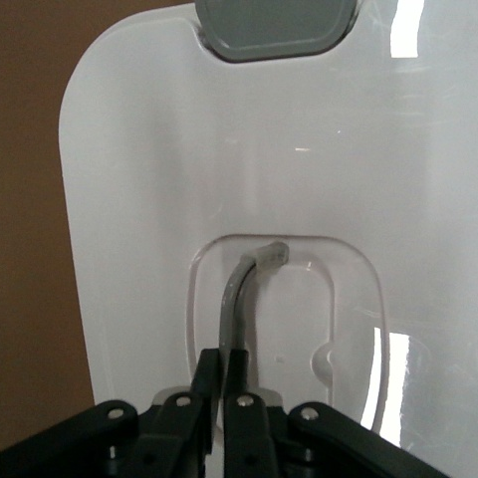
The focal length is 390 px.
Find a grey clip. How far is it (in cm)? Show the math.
Position in the image: (276, 25)
Edge pixels: (199, 31), (349, 31)
Span in pixels = 349 - 199 = 150 px
Real span ~ 8.8 cm
Distance = focal length * real span / span in pixels = 390 * 8.8 / 150 = 22.9 cm
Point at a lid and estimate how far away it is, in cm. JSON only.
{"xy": [424, 199], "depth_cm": 21.7}
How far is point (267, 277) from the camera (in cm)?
24.7
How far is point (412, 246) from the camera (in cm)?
22.4
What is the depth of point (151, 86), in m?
0.244
